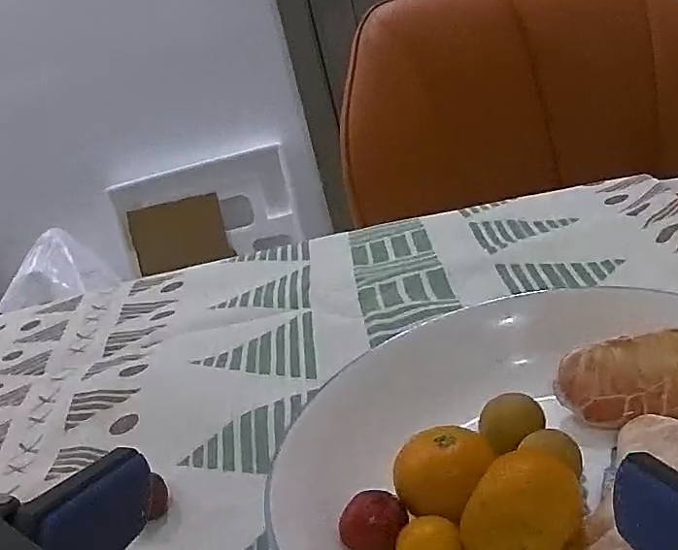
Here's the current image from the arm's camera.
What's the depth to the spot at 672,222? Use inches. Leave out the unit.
16.3
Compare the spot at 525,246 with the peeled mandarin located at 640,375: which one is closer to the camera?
peeled mandarin located at 640,375
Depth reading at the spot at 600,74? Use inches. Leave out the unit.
30.1
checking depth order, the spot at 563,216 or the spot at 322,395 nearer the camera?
spot at 322,395
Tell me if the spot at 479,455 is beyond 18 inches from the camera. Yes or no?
No
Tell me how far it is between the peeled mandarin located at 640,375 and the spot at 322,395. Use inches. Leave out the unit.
5.1
